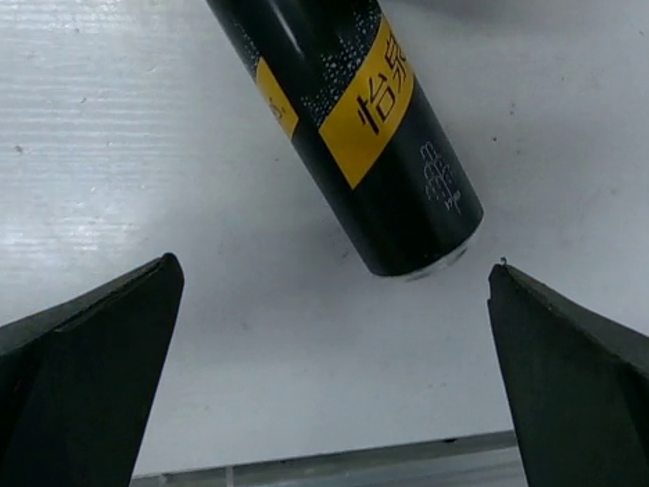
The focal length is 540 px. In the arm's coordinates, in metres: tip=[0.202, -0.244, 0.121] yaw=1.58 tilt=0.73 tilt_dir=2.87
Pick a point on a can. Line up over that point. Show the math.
Can: pixel (293, 3)
Where the gripper would land: (286, 203)
Error right in the image ≈ -0.004 m
Error up in the image ≈ 0.079 m
Image right, in the arm's axes = (cos(yaw), sin(yaw)) = (cos(1.58), sin(1.58)) = (-0.009, 1.000)
Image up, in the arm's axes = (-sin(yaw), cos(yaw)) = (-1.000, -0.009)
Move = error right · image right + error up · image up = -0.004 · (-0.009, 1.000) + 0.079 · (-1.000, -0.009) = (-0.079, -0.005) m
Target = tip + move = (0.202, -0.244) + (-0.079, -0.005) = (0.123, -0.249) m
Length of the move = √((-0.079)² + (-0.005)²) = 0.079 m
Already lined up (within 0.02 m)? 0.079 ≥ 0.02, so no
